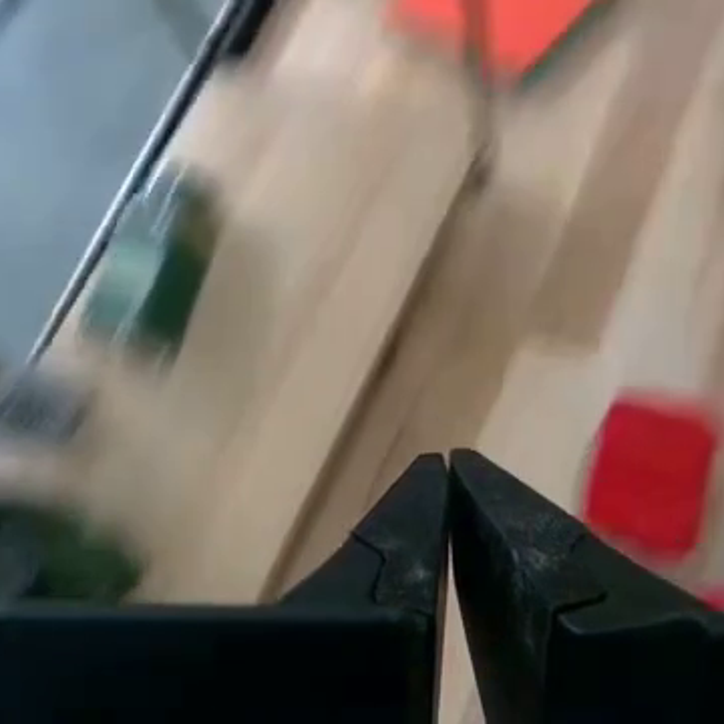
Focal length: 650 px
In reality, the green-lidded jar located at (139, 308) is 55 millimetres wide.
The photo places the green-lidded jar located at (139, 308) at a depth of 360 millimetres.
